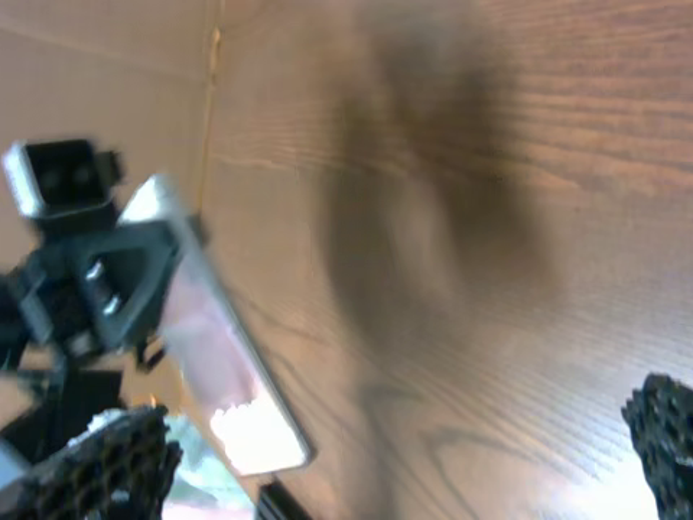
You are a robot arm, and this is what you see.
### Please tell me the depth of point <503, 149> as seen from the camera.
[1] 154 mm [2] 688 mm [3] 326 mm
3

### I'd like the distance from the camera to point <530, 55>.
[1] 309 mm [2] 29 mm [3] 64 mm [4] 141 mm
1

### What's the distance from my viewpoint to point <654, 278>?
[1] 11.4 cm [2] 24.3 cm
2

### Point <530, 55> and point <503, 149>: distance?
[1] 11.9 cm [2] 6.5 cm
2

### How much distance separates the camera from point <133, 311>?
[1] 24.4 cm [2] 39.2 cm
1

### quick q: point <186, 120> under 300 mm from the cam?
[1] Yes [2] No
2

